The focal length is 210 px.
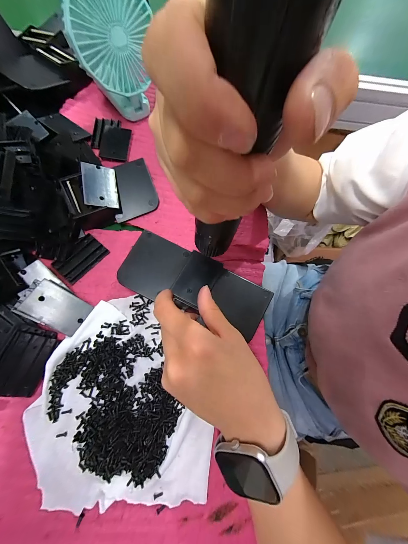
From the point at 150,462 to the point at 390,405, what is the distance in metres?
0.21

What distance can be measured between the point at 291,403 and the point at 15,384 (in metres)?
0.44

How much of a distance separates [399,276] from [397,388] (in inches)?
3.83

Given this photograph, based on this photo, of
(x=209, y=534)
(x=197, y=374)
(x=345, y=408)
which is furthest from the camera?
(x=345, y=408)

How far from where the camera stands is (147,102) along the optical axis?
31.6 cm

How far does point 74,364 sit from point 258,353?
0.617 ft

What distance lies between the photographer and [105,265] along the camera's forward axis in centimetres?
25.2

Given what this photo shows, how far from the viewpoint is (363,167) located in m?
0.22

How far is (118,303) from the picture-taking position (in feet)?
0.77

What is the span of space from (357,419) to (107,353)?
0.27 meters

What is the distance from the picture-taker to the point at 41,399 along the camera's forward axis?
198mm

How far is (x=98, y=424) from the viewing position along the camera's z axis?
0.19 meters

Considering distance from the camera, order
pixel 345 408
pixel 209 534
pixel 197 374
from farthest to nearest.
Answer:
pixel 345 408 > pixel 209 534 > pixel 197 374

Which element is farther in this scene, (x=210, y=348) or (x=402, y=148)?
(x=402, y=148)

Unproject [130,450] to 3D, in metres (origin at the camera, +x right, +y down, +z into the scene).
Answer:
(-0.065, 0.159, 0.185)

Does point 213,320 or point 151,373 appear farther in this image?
point 151,373

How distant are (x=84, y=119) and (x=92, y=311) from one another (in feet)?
0.93

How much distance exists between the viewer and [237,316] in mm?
222

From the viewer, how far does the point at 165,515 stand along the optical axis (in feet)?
0.58

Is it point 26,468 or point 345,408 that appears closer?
point 26,468

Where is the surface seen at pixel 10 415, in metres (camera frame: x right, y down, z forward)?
(-0.178, 0.134, 0.198)

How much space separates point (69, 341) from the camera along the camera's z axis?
0.22 meters

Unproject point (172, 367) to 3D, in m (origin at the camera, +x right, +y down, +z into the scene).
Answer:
(-0.022, 0.068, 0.147)
